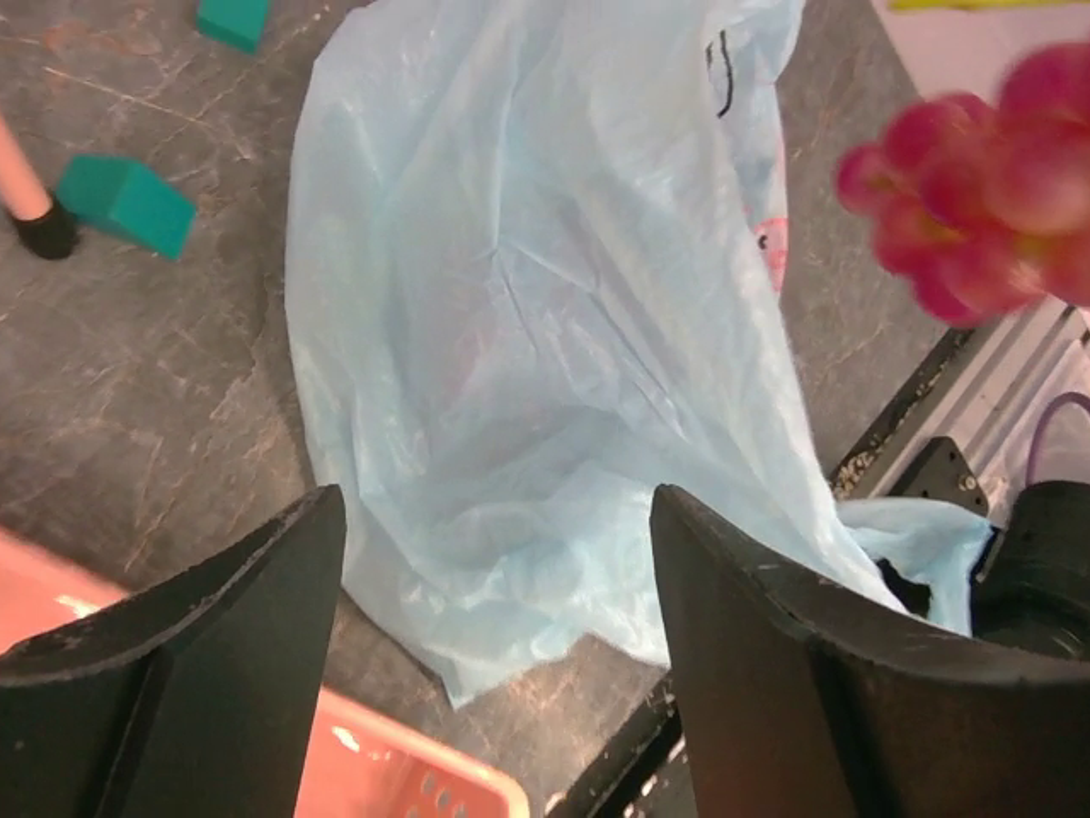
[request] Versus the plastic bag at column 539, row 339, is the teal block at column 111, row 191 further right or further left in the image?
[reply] Left.
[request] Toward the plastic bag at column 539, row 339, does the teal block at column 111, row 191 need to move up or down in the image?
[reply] Down.
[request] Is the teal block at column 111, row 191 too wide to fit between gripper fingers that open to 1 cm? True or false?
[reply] True.
